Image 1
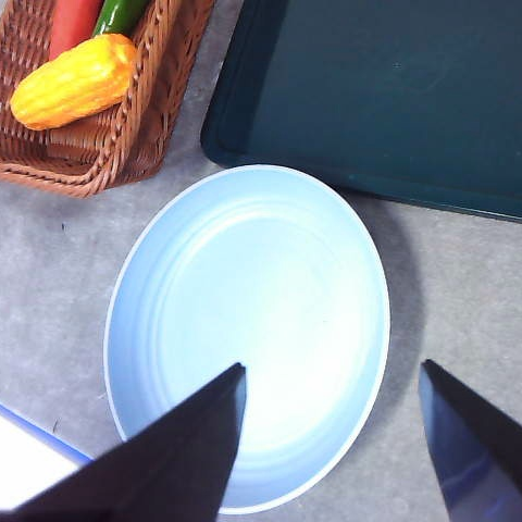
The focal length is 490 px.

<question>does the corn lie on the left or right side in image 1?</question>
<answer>left</answer>
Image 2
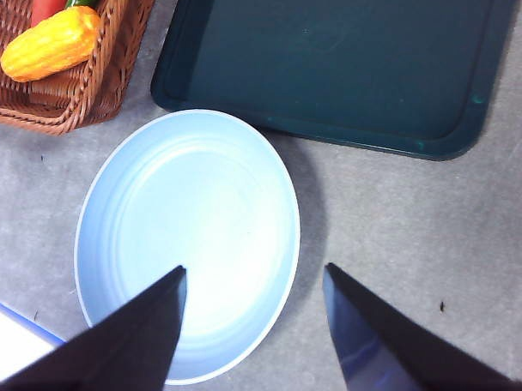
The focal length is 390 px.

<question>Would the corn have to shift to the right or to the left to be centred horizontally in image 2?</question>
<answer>right</answer>
